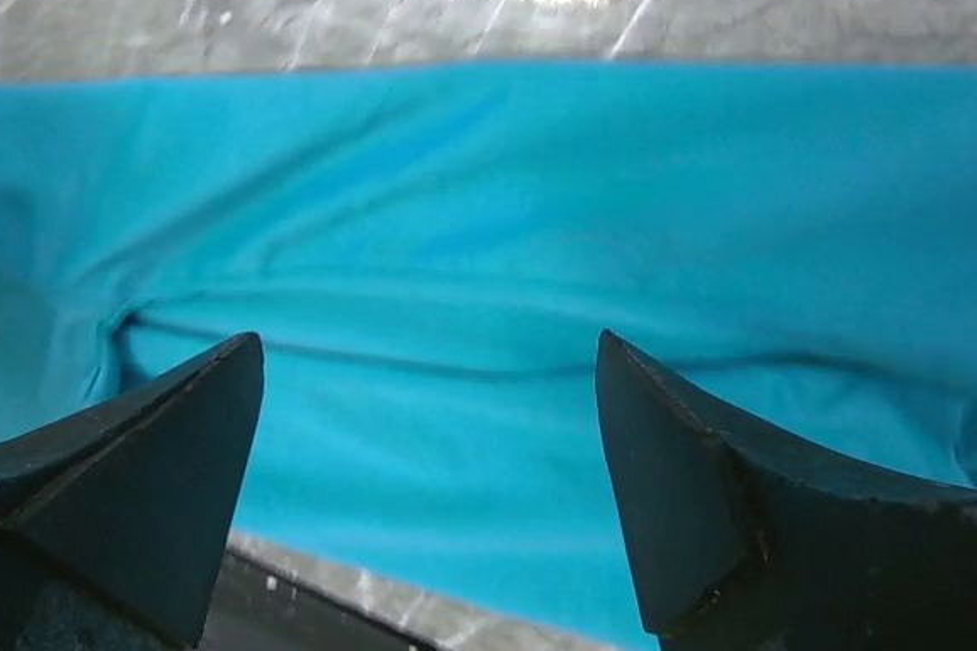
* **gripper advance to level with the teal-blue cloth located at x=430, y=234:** 0.084 m
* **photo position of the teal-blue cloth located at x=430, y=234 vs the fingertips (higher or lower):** higher
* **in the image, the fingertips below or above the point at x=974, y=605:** above
